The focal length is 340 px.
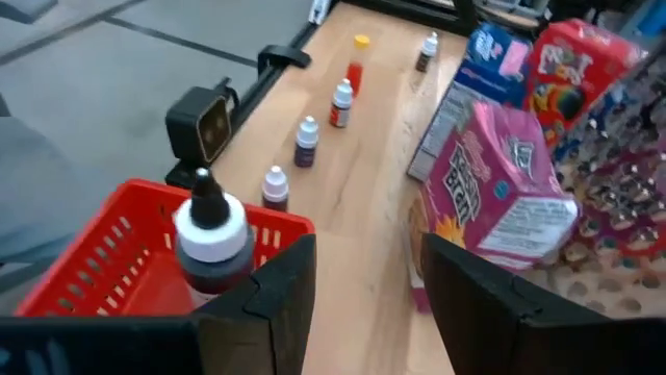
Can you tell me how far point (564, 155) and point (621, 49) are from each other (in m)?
0.140

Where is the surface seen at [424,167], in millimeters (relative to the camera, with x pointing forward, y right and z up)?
(300, 80, 19)

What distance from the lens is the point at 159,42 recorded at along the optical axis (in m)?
2.012

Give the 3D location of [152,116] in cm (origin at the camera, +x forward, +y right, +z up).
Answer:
(157.6, -85.5, 34.3)

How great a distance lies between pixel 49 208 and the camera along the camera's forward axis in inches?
18.05

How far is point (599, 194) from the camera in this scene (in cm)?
20.1

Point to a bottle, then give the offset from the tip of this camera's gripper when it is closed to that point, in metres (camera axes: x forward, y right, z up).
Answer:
[210, 242], offset (0.022, -0.059, -0.002)

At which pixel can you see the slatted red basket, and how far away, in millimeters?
(99, 244), 174 millimeters

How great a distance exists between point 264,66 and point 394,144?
20.2 centimetres

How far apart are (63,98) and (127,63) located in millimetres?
393

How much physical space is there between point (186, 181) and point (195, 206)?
0.155m

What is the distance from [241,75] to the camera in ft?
6.299

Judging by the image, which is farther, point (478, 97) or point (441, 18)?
point (441, 18)

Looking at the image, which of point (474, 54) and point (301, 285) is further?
point (474, 54)

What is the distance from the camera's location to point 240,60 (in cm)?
202.8

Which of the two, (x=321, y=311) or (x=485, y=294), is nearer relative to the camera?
(x=485, y=294)

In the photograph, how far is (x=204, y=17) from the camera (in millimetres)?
2315

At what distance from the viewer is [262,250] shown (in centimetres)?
20.6

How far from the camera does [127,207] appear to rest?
7.44 inches
